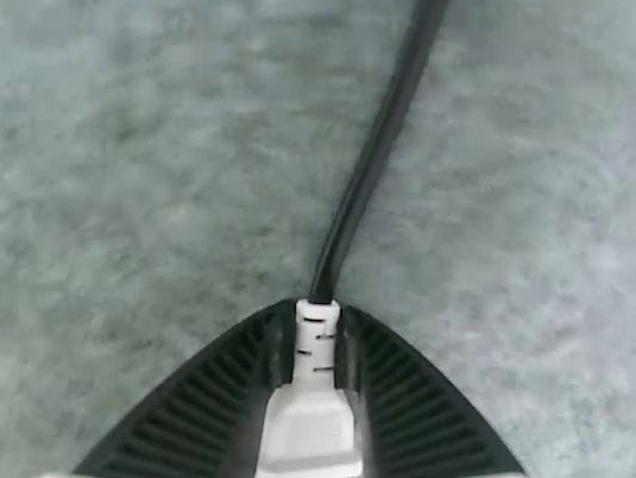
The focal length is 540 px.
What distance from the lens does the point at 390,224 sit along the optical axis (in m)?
0.106

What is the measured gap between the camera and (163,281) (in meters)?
0.111

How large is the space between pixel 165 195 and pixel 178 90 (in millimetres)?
20

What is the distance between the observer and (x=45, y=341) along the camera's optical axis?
117 millimetres

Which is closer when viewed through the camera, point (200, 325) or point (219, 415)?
point (219, 415)

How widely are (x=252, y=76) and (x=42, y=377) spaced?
0.266 feet

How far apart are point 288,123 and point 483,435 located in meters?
0.063

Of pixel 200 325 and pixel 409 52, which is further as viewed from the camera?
pixel 200 325

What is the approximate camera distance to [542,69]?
0.096 metres

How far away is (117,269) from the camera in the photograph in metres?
0.110

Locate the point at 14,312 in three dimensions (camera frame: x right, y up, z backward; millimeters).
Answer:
(-63, -15, -114)

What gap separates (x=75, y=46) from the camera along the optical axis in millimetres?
94

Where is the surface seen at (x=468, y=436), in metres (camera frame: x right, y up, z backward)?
(0.025, -0.033, -0.090)

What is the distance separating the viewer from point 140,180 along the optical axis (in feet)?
0.337

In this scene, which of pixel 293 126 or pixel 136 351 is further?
pixel 136 351

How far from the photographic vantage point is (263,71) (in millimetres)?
94

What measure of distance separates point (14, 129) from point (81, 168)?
0.013 meters

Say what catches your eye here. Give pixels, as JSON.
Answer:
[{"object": "white plug", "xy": [308, 420]}]
